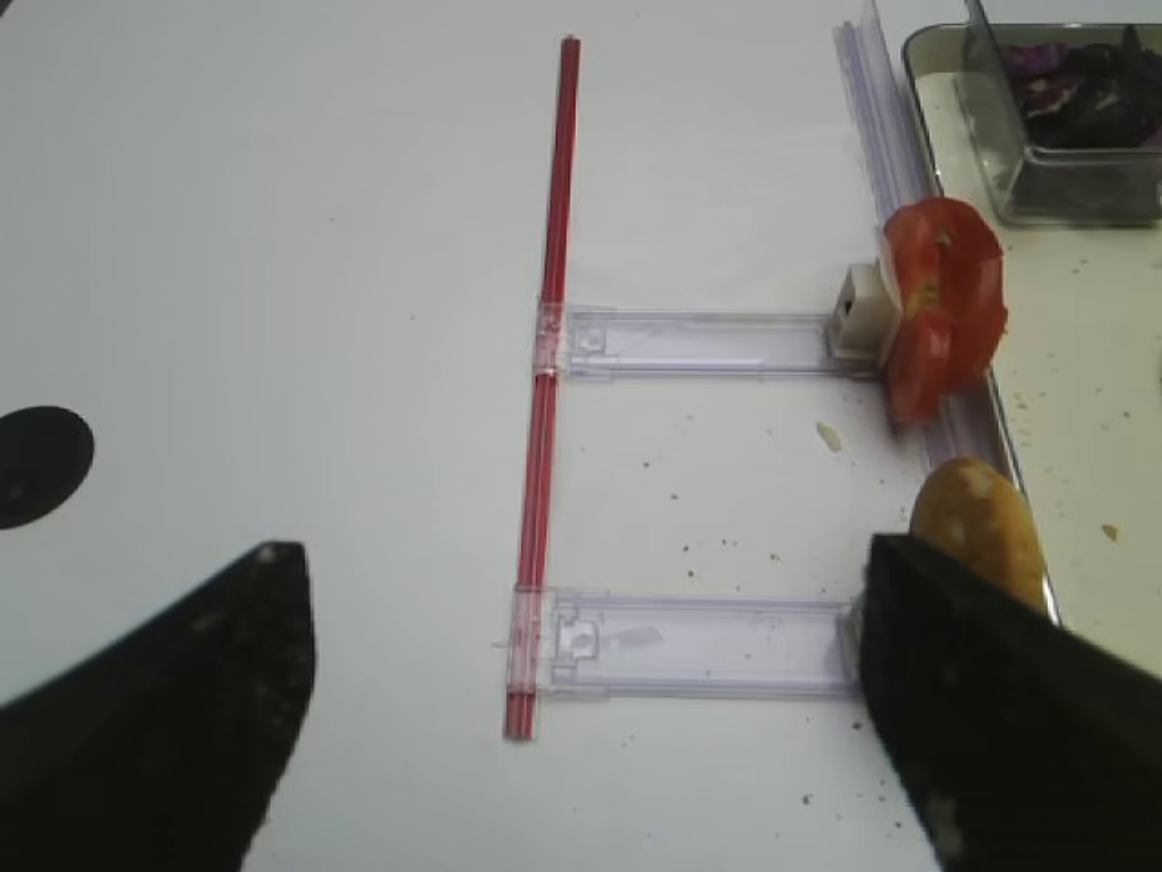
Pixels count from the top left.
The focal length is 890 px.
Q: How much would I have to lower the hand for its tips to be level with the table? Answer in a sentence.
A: The drop is 21.1 cm.
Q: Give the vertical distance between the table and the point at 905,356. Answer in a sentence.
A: Its height is 3.5 cm.
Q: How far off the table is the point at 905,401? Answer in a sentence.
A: It's 2.4 cm up.
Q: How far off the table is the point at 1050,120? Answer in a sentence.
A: It's 3.1 cm up.
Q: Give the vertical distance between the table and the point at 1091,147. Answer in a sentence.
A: It's 3.0 cm up.
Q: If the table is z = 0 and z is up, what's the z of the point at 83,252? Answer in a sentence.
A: It's 0.0 cm up.
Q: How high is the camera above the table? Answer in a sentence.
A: It's 32.7 cm up.
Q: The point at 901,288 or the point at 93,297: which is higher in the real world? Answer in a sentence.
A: It's the point at 901,288.
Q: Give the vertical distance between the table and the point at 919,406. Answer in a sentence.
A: It's 3.1 cm up.
